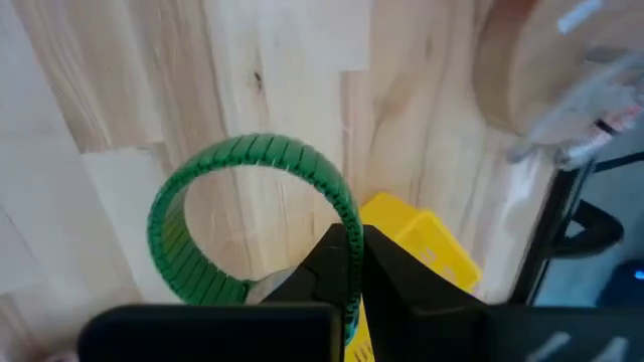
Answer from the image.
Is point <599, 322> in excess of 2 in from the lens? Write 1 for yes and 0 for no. 0
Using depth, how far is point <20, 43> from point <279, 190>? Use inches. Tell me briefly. distance from point <20, 43> to point <279, 190> is roughly 6.0 in
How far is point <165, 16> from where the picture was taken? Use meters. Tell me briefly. Along the camera's viewing axis, point <165, 16> is 0.162 m out.
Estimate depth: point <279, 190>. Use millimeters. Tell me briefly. The depth of point <279, 190> is 232 mm.
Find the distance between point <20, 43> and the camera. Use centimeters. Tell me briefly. Seen from the camera, point <20, 43> lies at a depth of 14.8 cm.
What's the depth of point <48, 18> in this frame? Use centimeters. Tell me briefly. Along the camera's viewing axis, point <48, 18> is 14.7 cm out.
